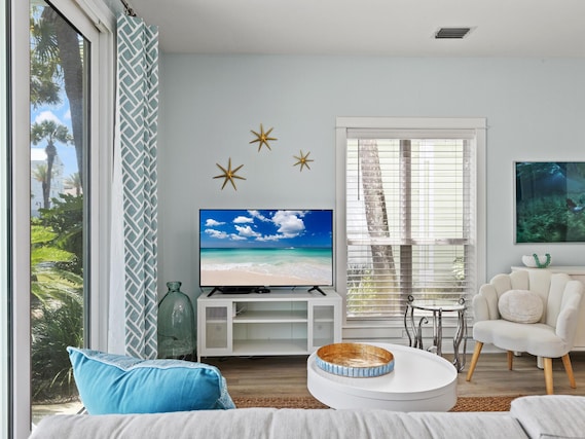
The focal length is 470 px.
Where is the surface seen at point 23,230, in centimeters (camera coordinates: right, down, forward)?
(-112, 5, 194)

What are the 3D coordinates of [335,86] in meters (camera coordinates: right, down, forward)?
(0.38, -1.17, 4.16)

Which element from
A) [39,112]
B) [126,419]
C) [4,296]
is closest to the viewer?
[126,419]

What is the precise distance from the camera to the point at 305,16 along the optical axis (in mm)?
3326

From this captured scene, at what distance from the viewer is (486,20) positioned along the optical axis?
3.41m

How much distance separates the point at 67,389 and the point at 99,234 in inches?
35.2

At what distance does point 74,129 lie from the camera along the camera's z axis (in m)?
2.57

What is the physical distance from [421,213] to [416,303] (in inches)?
34.3

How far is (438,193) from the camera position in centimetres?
426

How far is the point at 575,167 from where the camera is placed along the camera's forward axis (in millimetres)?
4264

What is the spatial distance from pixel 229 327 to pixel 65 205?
1693 mm

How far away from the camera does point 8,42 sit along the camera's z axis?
72.6 inches

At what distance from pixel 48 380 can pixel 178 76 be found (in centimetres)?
270

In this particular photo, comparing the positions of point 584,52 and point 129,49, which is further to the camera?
point 584,52

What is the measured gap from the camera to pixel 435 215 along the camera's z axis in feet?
14.0

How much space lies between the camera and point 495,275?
4282mm

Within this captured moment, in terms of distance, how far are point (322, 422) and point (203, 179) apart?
3.43 m

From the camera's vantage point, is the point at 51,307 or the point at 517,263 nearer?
the point at 51,307

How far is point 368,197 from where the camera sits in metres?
4.22

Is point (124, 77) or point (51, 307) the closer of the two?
point (51, 307)

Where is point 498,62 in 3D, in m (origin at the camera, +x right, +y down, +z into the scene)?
(1.83, -1.40, 4.25)

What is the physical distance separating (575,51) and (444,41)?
1.23m

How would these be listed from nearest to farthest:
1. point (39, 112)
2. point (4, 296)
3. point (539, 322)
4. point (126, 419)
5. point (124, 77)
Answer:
point (126, 419), point (4, 296), point (39, 112), point (124, 77), point (539, 322)
